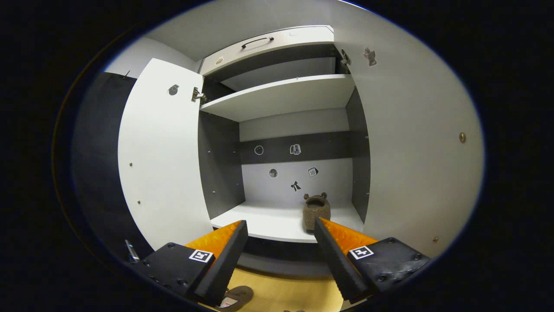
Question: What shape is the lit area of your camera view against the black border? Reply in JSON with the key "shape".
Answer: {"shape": "round"}

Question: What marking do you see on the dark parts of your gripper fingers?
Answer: Each one has a small square black-and-white marker on it.

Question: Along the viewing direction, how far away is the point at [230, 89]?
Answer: 56.6 cm

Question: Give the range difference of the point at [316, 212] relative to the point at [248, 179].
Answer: -30.2 cm

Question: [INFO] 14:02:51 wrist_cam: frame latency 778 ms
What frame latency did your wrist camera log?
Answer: The wrist camera logged a frame latency of 778 ms.

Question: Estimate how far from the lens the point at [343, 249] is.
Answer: 7.5 cm

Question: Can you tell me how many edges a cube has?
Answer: Twelve edges

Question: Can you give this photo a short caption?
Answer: An open white and grey cabinet, seen between two gripper fingers, holds a brown item with ear-like bumps.

